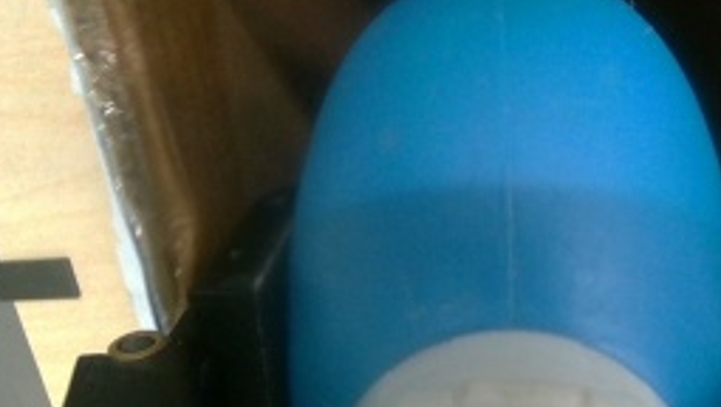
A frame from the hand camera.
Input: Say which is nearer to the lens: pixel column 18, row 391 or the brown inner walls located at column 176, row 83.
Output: the brown inner walls located at column 176, row 83
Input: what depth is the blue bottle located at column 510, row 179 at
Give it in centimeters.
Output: 6.8 cm
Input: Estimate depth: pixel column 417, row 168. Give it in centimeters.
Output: 7.1 cm
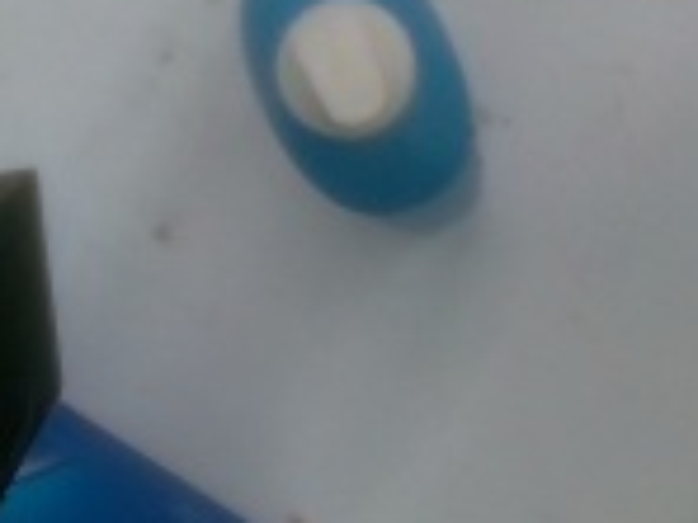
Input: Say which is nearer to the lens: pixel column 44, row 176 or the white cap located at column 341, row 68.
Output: the white cap located at column 341, row 68
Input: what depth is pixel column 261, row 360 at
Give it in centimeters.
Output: 43.7 cm
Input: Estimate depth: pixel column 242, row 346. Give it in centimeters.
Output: 43.8 cm
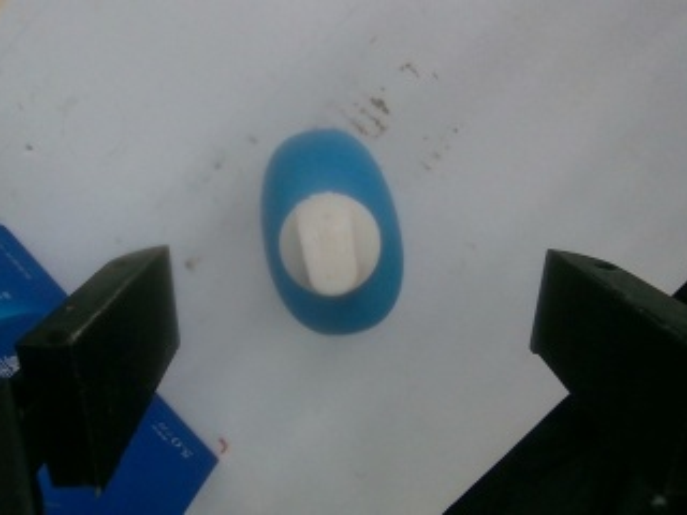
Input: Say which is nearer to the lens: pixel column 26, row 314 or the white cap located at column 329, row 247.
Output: the white cap located at column 329, row 247
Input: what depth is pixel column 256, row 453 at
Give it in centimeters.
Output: 33.9 cm
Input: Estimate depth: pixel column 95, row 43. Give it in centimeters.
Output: 34.0 cm
